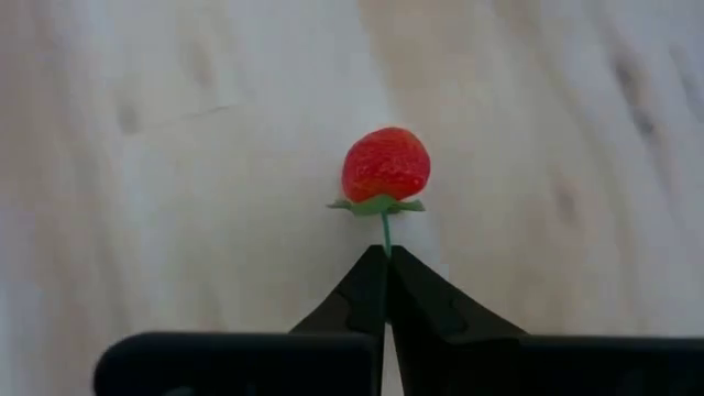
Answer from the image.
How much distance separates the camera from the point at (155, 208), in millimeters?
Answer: 102 mm
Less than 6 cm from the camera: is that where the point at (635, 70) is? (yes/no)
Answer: No
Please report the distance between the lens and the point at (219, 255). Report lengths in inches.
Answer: 4.0 in
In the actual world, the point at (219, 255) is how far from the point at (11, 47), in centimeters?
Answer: 8.6 cm
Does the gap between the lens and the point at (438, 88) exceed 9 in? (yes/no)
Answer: No
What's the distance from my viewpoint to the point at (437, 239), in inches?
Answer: 4.1 in
